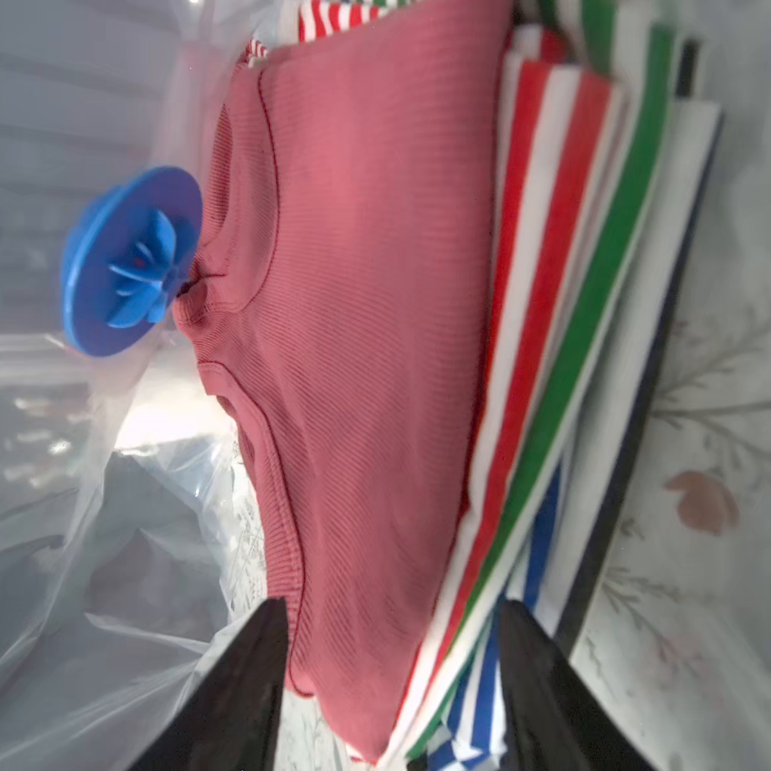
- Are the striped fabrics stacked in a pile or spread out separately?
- They are stacked in a pile.
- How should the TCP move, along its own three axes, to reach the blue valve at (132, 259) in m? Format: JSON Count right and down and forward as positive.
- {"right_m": -0.066, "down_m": -0.065, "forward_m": 0.045}
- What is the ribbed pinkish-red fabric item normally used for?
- Wearing as clothing
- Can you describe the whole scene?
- A ribbed pinkish-red garment lies on a pile of striped fabrics in red, green, blue, black and white, with clear plastic and a round blue plastic piece beside it. Two dark gripper fingers reach in from one edge, and the pale surface nearby has a floral pattern.
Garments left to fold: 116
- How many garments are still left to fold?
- 116 garments
